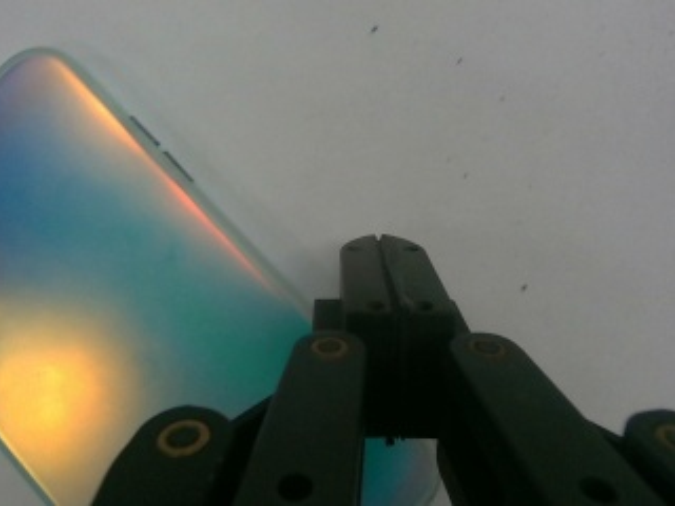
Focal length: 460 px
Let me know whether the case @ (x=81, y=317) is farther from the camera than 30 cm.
no

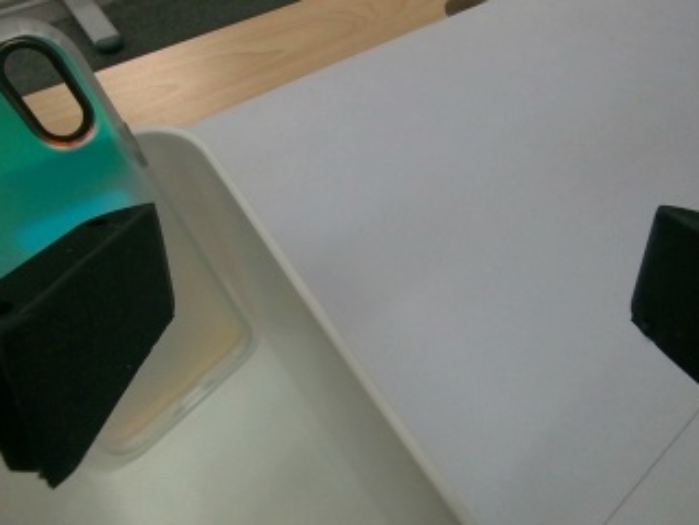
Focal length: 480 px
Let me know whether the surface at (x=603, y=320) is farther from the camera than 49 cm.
no

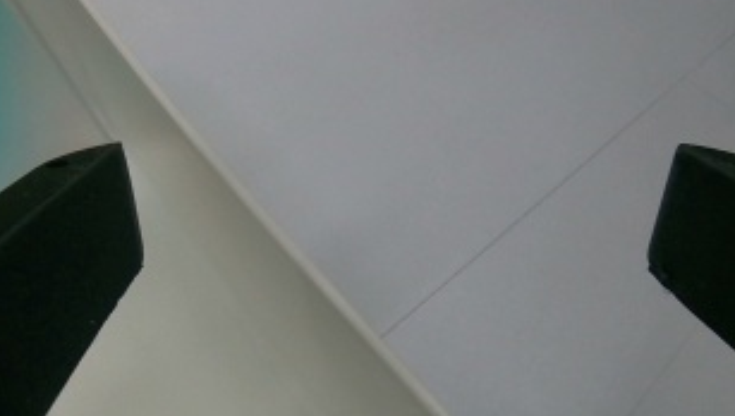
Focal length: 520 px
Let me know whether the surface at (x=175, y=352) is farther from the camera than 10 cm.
yes

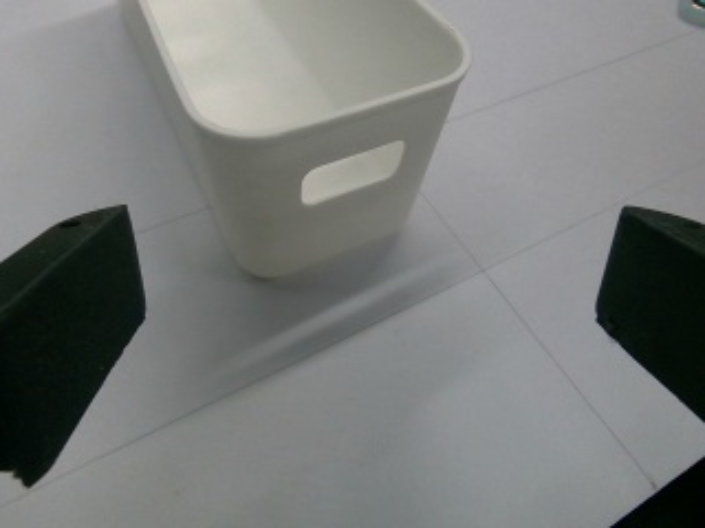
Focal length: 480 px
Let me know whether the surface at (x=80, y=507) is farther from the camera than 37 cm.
no

